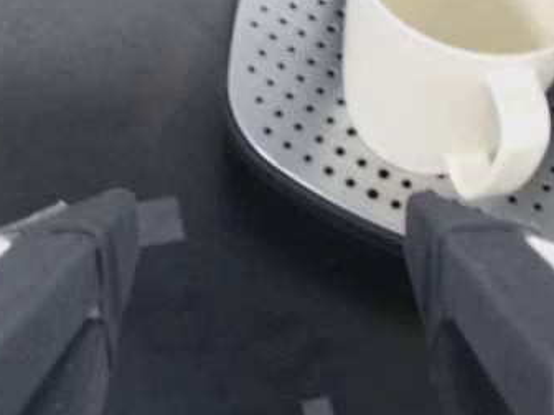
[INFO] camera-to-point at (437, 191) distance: 38.2 cm.
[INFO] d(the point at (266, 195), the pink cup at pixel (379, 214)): Not in view.
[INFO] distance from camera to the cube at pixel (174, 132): Cube not found.
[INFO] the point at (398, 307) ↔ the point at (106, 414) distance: 11.4 cm.
